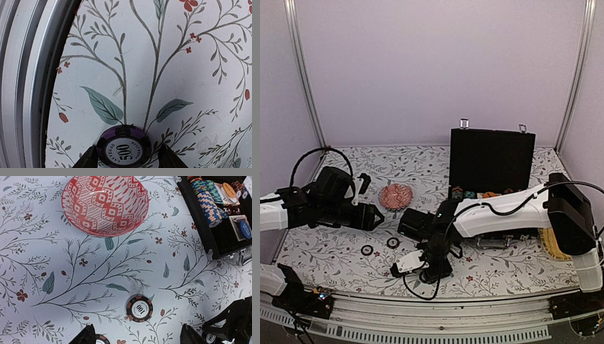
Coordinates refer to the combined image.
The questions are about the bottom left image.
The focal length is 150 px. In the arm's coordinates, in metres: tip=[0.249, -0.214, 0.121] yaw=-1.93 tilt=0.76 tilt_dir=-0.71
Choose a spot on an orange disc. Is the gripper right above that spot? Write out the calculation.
Orange disc: at (229, 190)
Going straight down, the gripper lands at: (113, 314)
Error right in the image ≈ 0.274 m
Error up in the image ≈ 0.276 m
Image right, in the arm's axes = (cos(yaw), sin(yaw)) = (cos(-1.93), sin(-1.93)) = (-0.352, -0.936)
Image up, in the arm's axes = (-sin(yaw), cos(yaw)) = (0.936, -0.352)
Move = error right × image right + error up × image up = 0.274 × (-0.352, -0.936) + 0.276 × (0.936, -0.352) = (0.162, -0.354) m
Goal = tip + move = (0.249, -0.214) + (0.162, -0.354) = (0.411, -0.568) m
Length of the move = √(0.162² + (-0.354)²) = 0.389 m
Lined up (within 0.02 m)? 0.389 ≥ 0.02, so no
